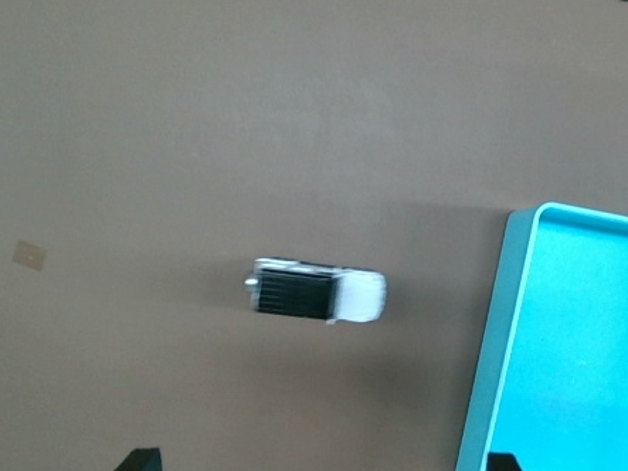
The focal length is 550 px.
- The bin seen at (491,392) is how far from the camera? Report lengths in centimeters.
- about 48.5 centimeters
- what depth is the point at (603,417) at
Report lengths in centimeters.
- about 55.6 centimeters
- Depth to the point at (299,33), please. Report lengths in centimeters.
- about 54.1 centimeters
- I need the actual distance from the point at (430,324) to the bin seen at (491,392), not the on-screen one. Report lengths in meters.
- about 0.099 meters
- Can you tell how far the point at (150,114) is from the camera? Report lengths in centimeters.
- about 55.4 centimeters
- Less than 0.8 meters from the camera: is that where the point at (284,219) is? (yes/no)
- yes
